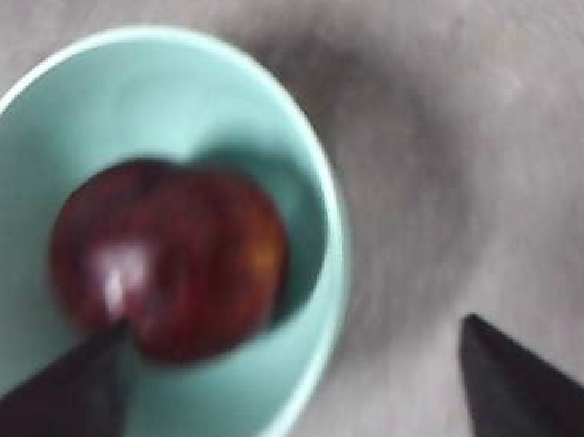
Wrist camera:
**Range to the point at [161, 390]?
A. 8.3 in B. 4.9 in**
A.

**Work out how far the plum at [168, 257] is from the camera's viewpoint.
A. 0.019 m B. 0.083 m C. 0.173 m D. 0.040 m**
C.

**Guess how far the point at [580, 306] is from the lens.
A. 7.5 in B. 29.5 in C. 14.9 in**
A.

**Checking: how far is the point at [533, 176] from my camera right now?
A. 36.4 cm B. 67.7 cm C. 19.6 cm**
C.

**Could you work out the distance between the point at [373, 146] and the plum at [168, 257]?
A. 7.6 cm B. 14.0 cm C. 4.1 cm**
A.

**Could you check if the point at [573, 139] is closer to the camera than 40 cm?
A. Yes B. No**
A.

